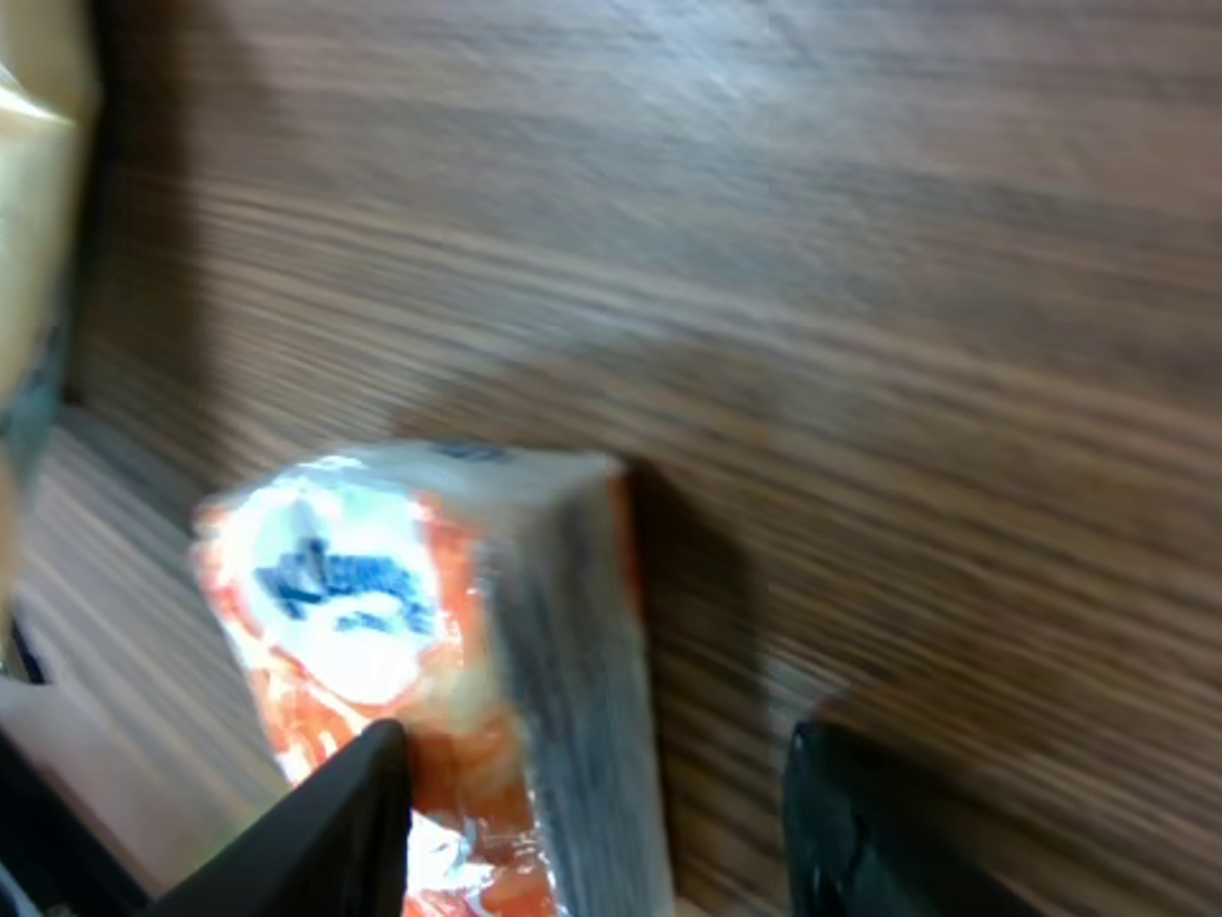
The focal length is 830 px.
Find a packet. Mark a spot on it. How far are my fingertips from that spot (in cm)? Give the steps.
Where the fingertips would meet: at (596, 760), depth ≈ 9.5 cm
Packet: at (416, 569), depth ≈ 8.5 cm
Forward = object depth - fingertip depth = 8.5 - 9.5 = -1.0 cm
Right of the fingertips ≈ -1.8 cm
Down from the fingertips ≈ -2.3 cm
Straight-line distance = √(forward² + right² + down²) = √((-1.0)² + (-1.8)² + (-2.3)²) = 3.1 cm
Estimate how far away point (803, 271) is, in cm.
7.7
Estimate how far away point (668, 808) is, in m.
0.11
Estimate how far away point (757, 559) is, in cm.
9.1
